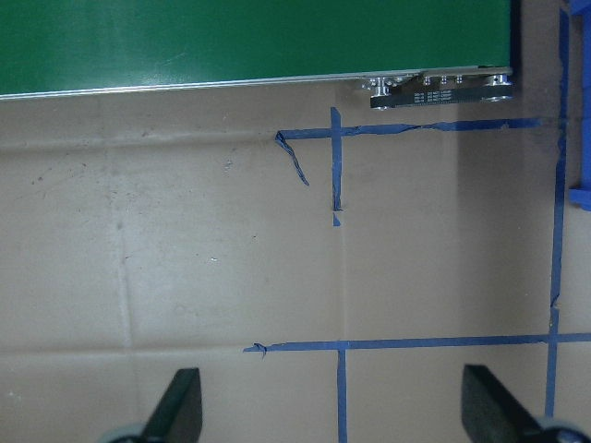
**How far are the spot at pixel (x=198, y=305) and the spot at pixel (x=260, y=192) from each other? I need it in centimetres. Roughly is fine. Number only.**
15

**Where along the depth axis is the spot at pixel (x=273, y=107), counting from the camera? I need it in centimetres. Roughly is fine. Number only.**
46

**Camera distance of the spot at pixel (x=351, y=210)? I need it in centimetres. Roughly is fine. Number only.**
47

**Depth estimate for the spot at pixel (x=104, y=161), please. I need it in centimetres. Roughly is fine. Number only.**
47

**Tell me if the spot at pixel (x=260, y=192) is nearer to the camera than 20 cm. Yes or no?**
No

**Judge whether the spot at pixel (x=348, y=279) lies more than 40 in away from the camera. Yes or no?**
No

